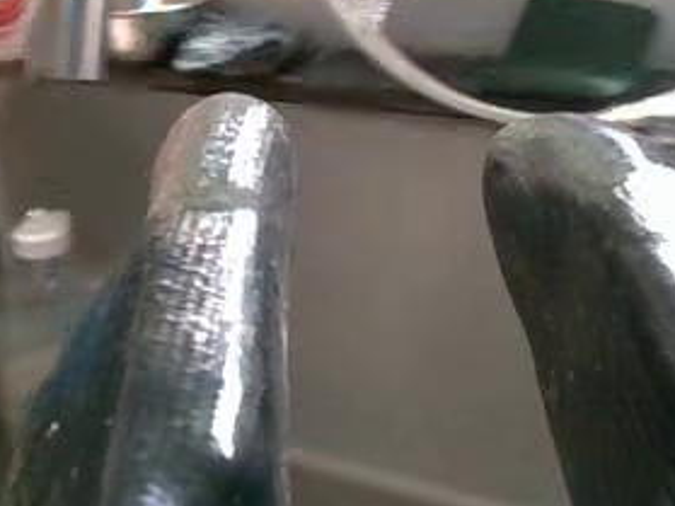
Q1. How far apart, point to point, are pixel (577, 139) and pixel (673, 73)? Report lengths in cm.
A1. 38.1

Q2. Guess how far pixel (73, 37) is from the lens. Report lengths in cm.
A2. 31.2

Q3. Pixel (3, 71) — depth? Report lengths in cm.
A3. 54.9

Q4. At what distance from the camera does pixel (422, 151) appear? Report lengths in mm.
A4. 453

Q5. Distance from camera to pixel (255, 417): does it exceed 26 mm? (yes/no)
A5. Yes.

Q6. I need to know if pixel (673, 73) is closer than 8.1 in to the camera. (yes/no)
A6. No.

